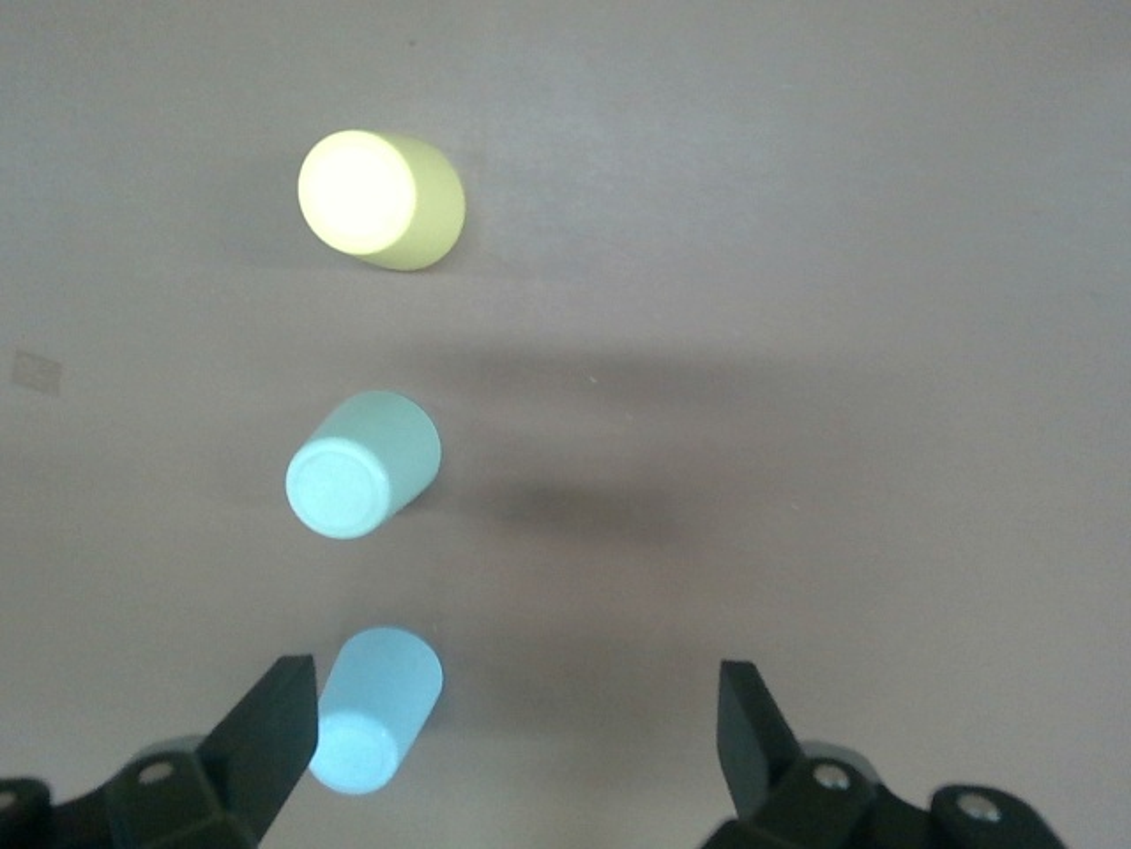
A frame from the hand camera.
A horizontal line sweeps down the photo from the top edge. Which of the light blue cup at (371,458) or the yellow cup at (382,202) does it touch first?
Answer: the yellow cup
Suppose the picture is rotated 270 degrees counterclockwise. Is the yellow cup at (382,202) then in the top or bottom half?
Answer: top
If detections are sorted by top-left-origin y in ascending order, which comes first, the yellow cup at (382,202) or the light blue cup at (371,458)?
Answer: the yellow cup
